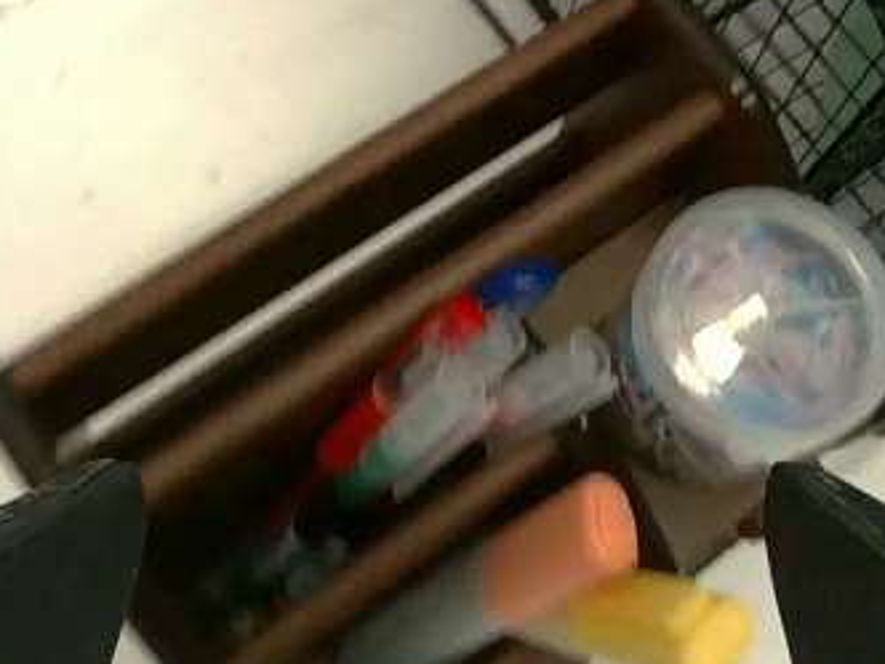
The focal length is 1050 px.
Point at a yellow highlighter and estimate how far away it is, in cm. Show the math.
Position in the image: (667, 630)
Opposite edges: (570, 598), (746, 651)
Apparent size = sqrt((746 - 570)^2 + (651 - 598)^2) = 184 px
Actual size ≈ 4.3 cm
Depth = focal length * actual size / apparent size = 1050 * 4.3 / 184 = 24.5 cm
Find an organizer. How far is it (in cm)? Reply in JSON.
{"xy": [353, 196], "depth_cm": 23.5}
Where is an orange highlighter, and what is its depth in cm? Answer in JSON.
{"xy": [550, 550], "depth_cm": 23.8}
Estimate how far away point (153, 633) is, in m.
0.21
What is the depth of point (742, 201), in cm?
23.5
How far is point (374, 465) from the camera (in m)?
0.24
